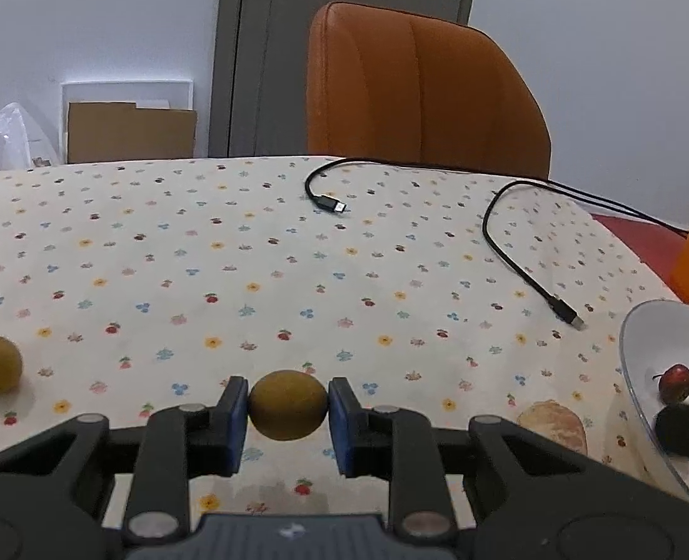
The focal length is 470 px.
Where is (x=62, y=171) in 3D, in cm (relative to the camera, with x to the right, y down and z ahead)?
(-24.0, -9.5, 34.0)

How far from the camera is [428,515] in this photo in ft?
0.21

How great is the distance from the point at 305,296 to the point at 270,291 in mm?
20

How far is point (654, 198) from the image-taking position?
2.861 ft

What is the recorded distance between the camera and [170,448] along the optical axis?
0.08 meters

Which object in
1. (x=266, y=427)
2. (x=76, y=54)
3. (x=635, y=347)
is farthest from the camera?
(x=76, y=54)

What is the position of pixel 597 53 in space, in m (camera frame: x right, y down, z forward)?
(0.668, -0.571, 0.965)

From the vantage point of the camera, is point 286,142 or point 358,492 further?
point 286,142

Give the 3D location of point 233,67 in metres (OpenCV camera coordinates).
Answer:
(-0.354, -0.705, 1.398)

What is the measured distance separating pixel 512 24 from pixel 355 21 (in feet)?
3.51

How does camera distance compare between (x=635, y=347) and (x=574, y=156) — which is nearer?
(x=635, y=347)

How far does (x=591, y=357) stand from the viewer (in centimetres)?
26.8

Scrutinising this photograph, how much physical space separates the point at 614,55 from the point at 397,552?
1239 millimetres

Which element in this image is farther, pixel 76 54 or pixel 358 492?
pixel 76 54

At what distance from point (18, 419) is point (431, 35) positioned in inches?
26.40

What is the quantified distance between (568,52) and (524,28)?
0.22 meters

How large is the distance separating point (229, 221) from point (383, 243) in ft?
0.36

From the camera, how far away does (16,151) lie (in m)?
1.13

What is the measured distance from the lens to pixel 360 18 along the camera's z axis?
51.2 cm

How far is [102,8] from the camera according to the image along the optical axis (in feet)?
3.78

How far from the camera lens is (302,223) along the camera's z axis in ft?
1.09

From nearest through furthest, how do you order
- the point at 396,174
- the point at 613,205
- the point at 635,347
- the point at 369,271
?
the point at 635,347 < the point at 369,271 < the point at 396,174 < the point at 613,205

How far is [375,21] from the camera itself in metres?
0.53
